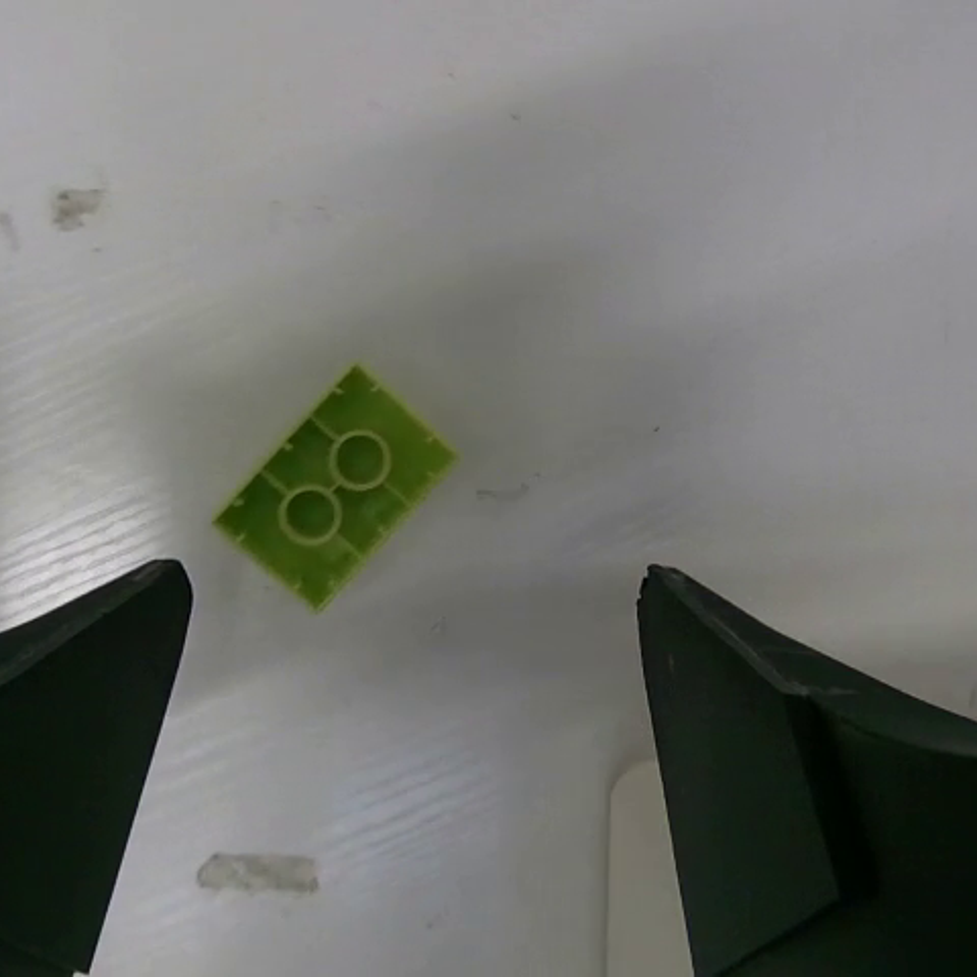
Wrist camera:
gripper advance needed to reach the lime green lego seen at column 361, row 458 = 3.4 cm
